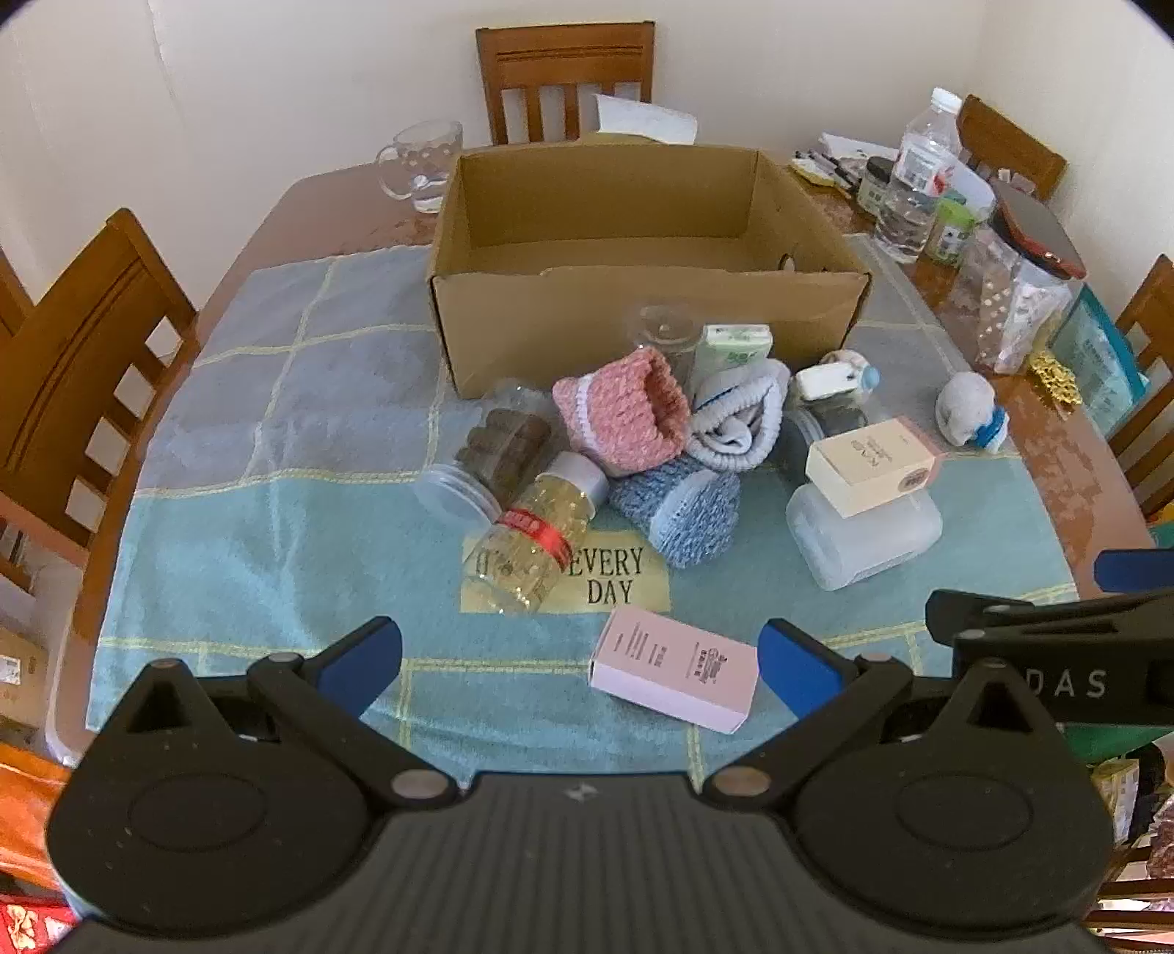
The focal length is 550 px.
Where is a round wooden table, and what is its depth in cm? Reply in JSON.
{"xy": [345, 199], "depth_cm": 60.4}
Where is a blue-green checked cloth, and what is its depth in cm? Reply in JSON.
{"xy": [294, 529], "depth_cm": 32.3}
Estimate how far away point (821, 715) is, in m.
0.073
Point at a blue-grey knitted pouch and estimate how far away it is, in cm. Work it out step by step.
Position in the image: (683, 514)
Edge pixels: (636, 528), (740, 492)
Apparent size = √((740 − 636)² + (528 − 492)²) = 110 px
Physical size ≈ 6.3 cm
Depth = focal length × physical size ÷ apparent size = 550 × 6.3 ÷ 110 = 31.5 cm
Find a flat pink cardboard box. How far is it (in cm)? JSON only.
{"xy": [672, 668], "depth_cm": 25.1}
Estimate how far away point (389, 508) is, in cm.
33.9
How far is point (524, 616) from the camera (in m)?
0.300
